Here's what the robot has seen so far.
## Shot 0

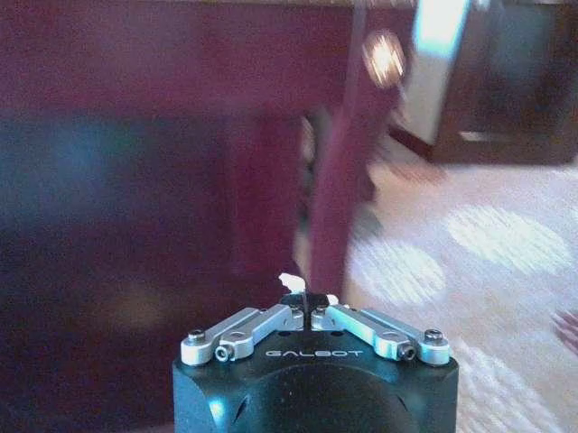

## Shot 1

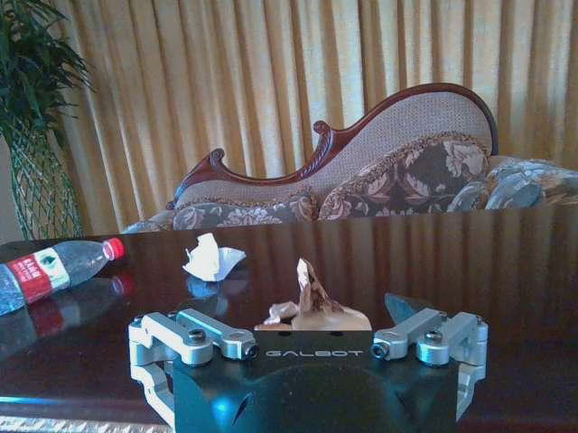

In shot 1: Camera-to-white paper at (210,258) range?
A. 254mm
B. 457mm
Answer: B.
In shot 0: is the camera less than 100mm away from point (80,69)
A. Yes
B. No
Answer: B.
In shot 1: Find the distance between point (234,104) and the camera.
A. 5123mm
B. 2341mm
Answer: B.
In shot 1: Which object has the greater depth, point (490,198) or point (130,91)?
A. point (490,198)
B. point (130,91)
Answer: B.
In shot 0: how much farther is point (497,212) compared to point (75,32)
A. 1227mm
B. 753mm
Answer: A.
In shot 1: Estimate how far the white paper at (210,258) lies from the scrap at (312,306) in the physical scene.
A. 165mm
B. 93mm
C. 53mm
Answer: A.
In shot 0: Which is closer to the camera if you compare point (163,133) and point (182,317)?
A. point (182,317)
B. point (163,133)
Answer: B.
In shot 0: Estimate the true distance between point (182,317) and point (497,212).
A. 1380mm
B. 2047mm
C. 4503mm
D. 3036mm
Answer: A.
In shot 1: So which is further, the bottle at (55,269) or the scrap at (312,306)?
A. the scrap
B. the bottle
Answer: B.
